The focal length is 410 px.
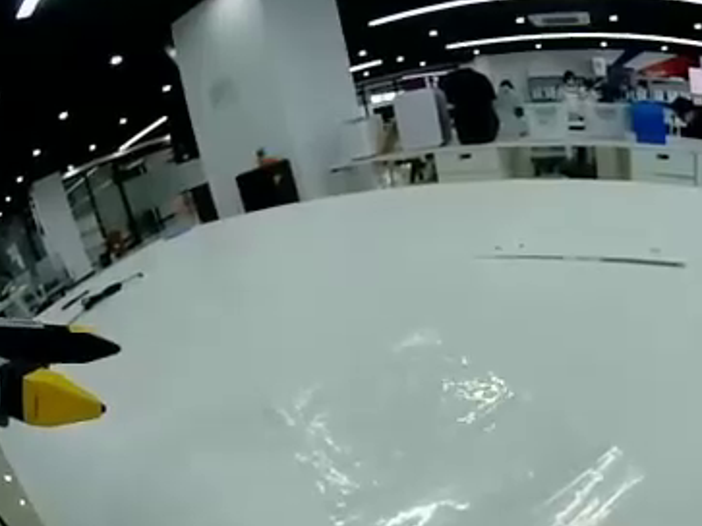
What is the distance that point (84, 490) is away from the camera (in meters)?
0.285

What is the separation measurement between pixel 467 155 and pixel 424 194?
142.2 centimetres

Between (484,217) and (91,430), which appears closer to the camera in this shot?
(91,430)

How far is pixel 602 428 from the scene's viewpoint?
0.720 ft

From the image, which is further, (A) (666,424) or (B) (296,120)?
(B) (296,120)

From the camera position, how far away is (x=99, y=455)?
13.09 inches

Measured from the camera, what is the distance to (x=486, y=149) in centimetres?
228.1

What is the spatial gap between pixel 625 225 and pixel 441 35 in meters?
6.278

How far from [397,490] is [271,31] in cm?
293.7

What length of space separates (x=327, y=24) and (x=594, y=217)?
10.032 feet

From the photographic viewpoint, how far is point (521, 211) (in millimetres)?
753

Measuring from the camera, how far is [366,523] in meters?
0.206

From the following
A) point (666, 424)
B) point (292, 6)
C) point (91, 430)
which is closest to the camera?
point (666, 424)

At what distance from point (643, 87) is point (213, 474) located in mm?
6576

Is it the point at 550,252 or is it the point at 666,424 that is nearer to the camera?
the point at 666,424

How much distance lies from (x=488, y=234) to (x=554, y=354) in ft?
1.209

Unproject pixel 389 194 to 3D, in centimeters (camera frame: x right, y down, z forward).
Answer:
(11.2, -20.8, 121.2)

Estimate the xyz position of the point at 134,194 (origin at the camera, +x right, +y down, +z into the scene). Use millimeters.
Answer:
(-3223, -1150, 5423)

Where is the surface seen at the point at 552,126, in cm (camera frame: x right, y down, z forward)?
(115.1, -87.0, 213.1)

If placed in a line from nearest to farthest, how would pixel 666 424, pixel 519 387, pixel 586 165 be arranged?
pixel 666 424 → pixel 519 387 → pixel 586 165

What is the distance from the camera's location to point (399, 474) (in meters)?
0.237

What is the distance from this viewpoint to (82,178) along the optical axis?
194.10 inches

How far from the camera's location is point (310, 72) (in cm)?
278.1
